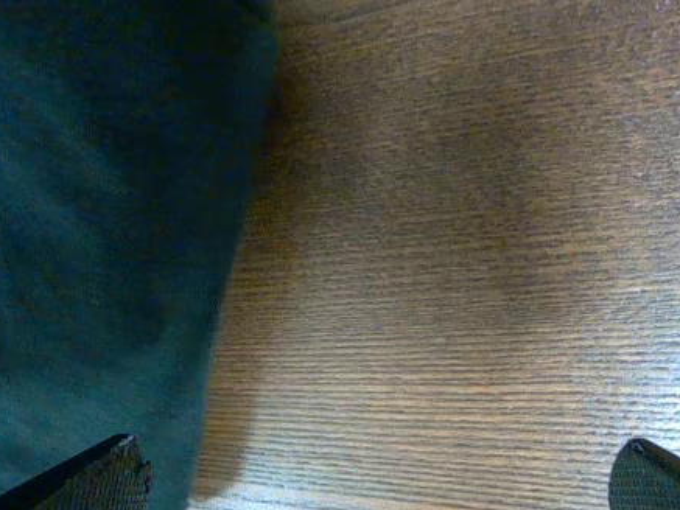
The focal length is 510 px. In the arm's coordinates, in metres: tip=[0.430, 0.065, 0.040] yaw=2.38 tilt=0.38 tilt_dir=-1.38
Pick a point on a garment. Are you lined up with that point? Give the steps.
Garment: at (77, 108)
Going straight down, the gripper lands at: (433, 369)
Gap right in the image: about -0.102 m
Gap up in the image: about 0.071 m
Image right, in the arm's axes = (cos(yaw), sin(yaw)) = (cos(2.38), sin(2.38)) = (-0.724, 0.690)
Image up, in the arm's axes = (-sin(yaw), cos(yaw)) = (-0.690, -0.724)
Move = gap right * image right + gap up * image up = -0.102 * (-0.724, 0.690) + 0.071 * (-0.690, -0.724) = (0.025, -0.122) m
New position = tip + move = (0.430, 0.065) + (0.025, -0.122) = (0.455, -0.057) m
Length of the move = sqrt(0.025^2 + (-0.122)^2) = 0.125 m
Lined up (within 0.02 m)? 0.125 >= 0.02, so no
